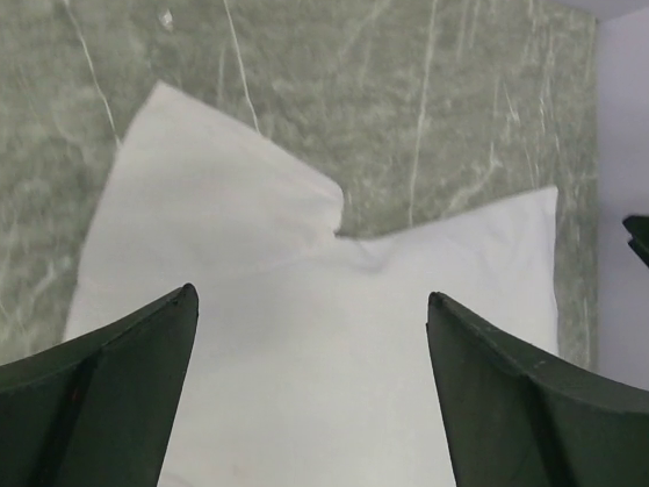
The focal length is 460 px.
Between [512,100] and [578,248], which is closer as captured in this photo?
[512,100]

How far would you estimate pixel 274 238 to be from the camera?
35.0 centimetres

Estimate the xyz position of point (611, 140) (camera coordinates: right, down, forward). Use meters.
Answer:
(0.422, -0.152, 0.658)

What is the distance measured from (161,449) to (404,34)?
404 millimetres

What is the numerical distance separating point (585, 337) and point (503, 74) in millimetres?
405

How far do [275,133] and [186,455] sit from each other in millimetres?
242

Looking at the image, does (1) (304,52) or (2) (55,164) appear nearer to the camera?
(2) (55,164)

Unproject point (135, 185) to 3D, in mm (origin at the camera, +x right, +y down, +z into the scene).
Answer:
(-121, -37, 290)

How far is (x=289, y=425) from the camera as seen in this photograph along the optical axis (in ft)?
1.203

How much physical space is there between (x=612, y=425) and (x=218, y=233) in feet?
0.968

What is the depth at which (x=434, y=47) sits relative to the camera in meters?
0.441

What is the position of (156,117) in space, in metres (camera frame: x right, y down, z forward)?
(-0.109, -0.081, 0.295)

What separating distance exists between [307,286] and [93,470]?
11.24 inches

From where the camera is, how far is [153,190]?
29.7 centimetres

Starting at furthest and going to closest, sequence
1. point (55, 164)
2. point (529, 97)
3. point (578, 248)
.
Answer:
point (578, 248) > point (529, 97) > point (55, 164)

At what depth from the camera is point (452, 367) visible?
0.119 meters

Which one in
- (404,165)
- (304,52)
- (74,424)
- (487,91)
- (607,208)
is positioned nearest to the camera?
(74,424)

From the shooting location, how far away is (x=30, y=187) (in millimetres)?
258

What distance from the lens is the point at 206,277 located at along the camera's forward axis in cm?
32.0

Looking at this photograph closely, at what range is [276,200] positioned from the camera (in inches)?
13.78

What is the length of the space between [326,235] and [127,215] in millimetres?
156

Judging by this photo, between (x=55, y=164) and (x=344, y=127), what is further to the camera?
(x=344, y=127)

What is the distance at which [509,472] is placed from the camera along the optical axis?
0.081 m
